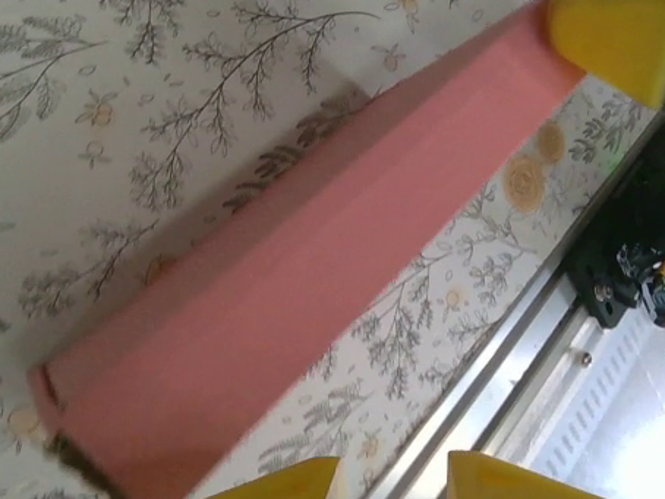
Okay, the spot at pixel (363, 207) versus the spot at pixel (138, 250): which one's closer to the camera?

The spot at pixel (363, 207)

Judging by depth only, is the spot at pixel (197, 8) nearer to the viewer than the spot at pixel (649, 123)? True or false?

True

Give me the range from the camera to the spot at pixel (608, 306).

15.7 inches

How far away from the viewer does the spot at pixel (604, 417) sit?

15.8 inches

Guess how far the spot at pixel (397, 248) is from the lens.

5.7 inches

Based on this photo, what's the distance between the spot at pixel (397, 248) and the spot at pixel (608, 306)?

12.4 inches

